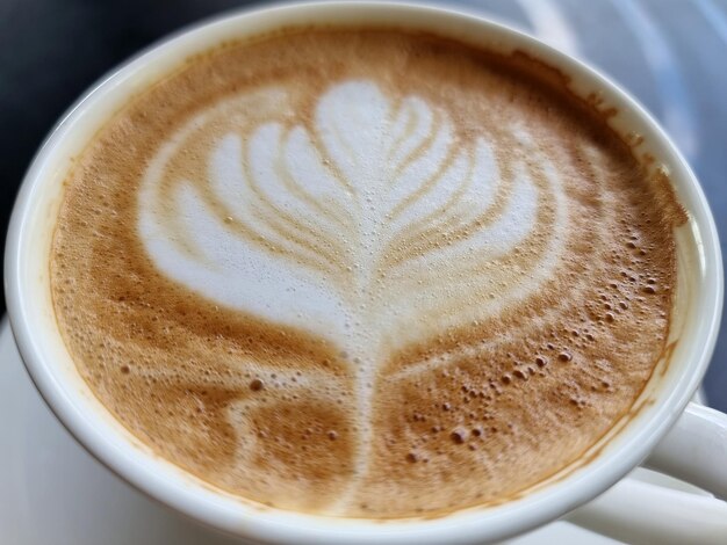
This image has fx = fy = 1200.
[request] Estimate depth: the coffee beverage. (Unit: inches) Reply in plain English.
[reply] Around 6.2 inches.
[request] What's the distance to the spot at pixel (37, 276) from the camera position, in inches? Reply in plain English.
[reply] It's about 6.2 inches away.
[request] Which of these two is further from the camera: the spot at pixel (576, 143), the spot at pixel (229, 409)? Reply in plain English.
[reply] The spot at pixel (576, 143) is the farther one.
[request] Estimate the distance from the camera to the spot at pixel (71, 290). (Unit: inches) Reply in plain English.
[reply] The camera is 6.2 inches from the spot at pixel (71, 290).
